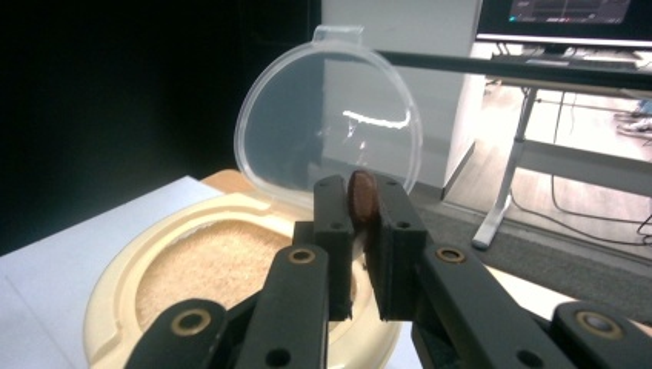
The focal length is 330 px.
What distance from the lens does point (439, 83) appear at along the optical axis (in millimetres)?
1634

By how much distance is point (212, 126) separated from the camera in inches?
56.36

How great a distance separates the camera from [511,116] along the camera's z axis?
3067mm

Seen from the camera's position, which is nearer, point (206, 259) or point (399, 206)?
point (399, 206)

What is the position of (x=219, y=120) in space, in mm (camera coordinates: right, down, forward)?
(-459, -281, 1452)

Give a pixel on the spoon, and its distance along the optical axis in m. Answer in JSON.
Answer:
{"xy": [362, 194], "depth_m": 0.096}

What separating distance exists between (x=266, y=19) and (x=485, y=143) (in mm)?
1936

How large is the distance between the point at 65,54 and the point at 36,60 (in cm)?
7.2

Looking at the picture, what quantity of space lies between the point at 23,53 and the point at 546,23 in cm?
175.6

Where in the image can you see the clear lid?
(331, 125)

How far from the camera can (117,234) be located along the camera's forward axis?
494 mm

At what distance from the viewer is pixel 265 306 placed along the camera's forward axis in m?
0.06

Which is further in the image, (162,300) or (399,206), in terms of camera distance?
(162,300)

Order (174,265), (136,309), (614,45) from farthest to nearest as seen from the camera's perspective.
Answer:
1. (614,45)
2. (174,265)
3. (136,309)

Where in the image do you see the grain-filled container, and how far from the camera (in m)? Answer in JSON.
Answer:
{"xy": [216, 266], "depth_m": 0.246}

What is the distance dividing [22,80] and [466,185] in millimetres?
2063

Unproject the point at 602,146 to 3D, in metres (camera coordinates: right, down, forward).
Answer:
(1.537, -0.212, 1.834)

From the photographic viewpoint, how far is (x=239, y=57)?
4.726 feet

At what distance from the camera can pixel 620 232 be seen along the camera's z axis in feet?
5.31

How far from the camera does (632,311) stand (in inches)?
48.04
